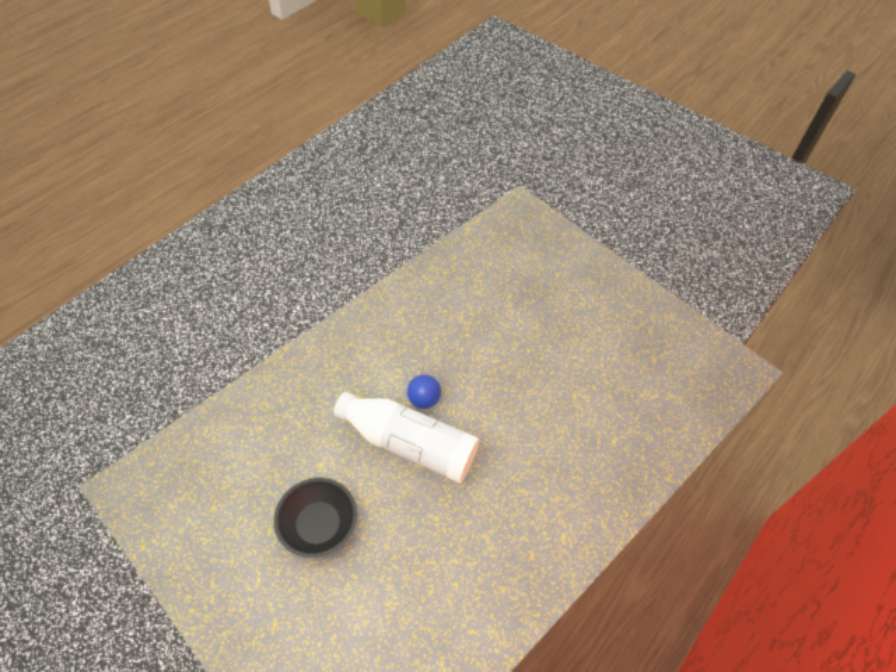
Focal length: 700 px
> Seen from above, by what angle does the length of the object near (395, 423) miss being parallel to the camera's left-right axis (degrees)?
25
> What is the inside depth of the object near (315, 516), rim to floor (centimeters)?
1.8
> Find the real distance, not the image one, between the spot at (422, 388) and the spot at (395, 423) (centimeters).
5.9
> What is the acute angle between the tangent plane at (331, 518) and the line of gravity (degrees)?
89
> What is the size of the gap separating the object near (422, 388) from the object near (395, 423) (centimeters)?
1.3
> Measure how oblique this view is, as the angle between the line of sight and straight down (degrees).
35
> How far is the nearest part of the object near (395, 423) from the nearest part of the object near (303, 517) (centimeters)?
5.5
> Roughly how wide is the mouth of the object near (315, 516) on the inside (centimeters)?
7.6
